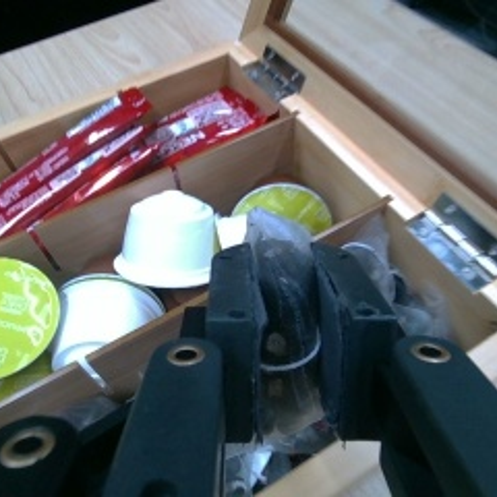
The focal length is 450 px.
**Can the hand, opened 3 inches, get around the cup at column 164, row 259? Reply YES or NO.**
YES.

